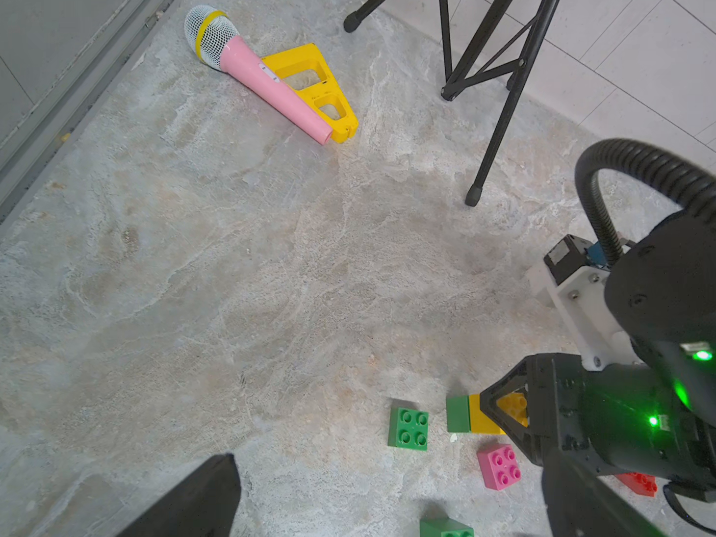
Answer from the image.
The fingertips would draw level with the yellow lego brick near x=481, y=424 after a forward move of 14.7 centimetres.
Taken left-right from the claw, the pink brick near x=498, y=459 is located 10.6 centimetres right.
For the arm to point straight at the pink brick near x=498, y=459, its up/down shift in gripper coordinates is 20.6 centimetres down.
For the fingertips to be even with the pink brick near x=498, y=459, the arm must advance 15.2 centimetres.
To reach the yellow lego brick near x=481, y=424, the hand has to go right.
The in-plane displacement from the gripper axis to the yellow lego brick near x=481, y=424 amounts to 8.2 centimetres right and 15.5 centimetres down.
